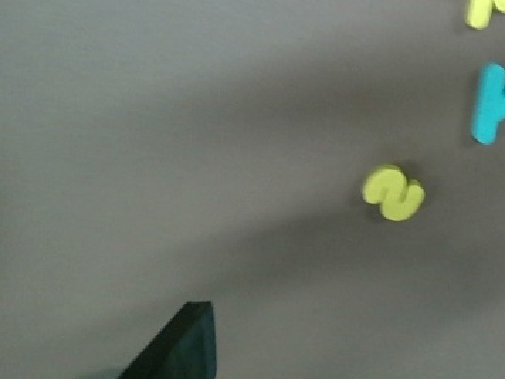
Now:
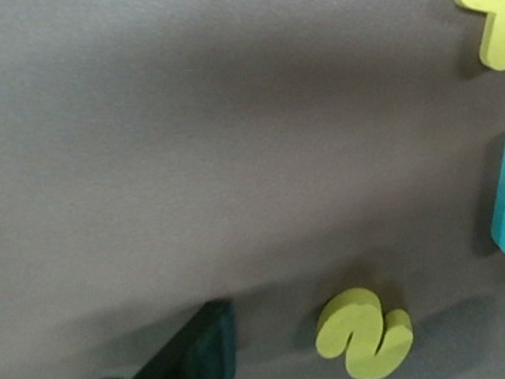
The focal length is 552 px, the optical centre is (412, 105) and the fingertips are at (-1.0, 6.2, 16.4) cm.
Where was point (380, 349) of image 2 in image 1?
[404, 200]
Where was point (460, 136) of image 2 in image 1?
[454, 69]
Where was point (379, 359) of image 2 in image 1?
[403, 207]
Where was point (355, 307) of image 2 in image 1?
[388, 172]
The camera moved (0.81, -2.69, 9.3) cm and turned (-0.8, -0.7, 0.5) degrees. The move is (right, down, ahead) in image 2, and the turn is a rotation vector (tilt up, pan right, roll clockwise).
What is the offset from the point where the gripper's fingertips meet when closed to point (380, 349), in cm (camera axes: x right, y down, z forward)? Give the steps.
Match in image 1: (404, 200)
Lens distortion: small
Without the rotation = (404, 200) rotated by (0.8, 0.7, -0.5) degrees = (412, 192)
Parallax in y = 192 − 349 = -157 px
Pixels from centre = 192 − 105 = 87 px
Depth = (focal length × move down − pixels from centre × move ahead) / parallax = (552 × (-2.69) − 87 × 9.3) / (-157) = (-1484.88 − 809.1) / (-157) = -2293.98 / (-157) = 14.6 cm
Right of the camera = (x − centre x) × depth / focal length = (380 − 412) × 14.6 / 552 = -0.8 cm
Down from the camera = (y − centre y) × depth / focal length = (349 − 105) × 14.6 / 552 = 6.5 cm
Offset = (right, down, depth) − fingertips = (-0.8, 6.5, 14.6) − (-1.0, 6.2, 16.4) = (0.2, 0.3, -1.8) cm
If I closed now, would that point be between the fingertips? yes
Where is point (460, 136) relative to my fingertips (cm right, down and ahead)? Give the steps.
Match in image 1: (454, 69)
Lens distortion: small
Without the rotation = (454, 69) rotated by (0.8, 0.7, -0.5) degrees = (460, 61)
Parallax in y = 61 − 136 = -75 px
Pixels from centre = 61 − 105 = -44 px
Depth = (focal length × move down − pixels from centre × move ahead) / parallax = (552 × (-2.69) − (-44) × 9.3) / (-75) = (-1484.88 − (-409.2)) / (-75) = -1075.68 / (-75) = 14.3 cm
Right of the camera = (x − centre x) × depth / focal length = (460 − 412) × 14.3 / 552 = 1.2 cm
Down from the camera = (y − centre y) × depth / focal length = (136 − 105) × 14.3 / 552 = 0.8 cm
Offset = (right, down, depth) − fingertips = (1.2, 0.8, 14.3) − (-1.0, 6.2, 16.4) = (2.2, -5.4, -2.1) cm
If I closed now, would that point be between the fingertips? no
